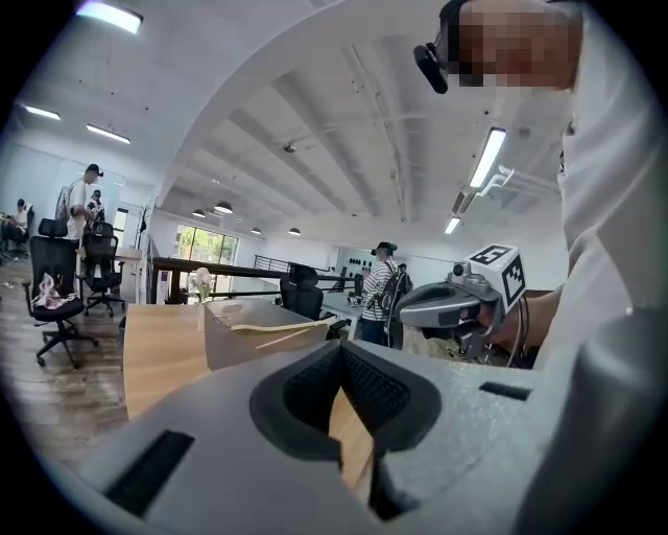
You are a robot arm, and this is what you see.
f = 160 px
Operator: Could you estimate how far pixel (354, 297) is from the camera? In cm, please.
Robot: It's about 205.7 cm away.
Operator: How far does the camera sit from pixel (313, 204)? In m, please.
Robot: Estimated at 6.154 m.
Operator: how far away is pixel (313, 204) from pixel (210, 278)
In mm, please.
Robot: Around 6088 mm, point to point.
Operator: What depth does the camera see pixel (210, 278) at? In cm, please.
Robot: Approximately 63.6 cm.
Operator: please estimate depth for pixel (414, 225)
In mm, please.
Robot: The camera is 5316 mm from pixel (414, 225).
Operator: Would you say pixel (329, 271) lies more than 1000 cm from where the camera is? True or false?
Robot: False.
